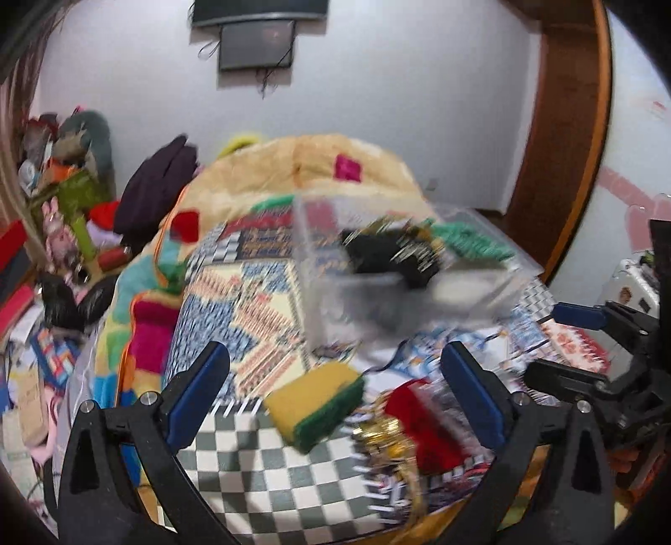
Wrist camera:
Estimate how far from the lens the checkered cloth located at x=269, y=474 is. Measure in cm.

12.0 cm

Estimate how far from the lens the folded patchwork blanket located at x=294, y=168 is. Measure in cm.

65.9 cm

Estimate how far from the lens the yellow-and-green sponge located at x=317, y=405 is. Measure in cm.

13.4 cm

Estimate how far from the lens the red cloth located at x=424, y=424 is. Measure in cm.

13.7 cm

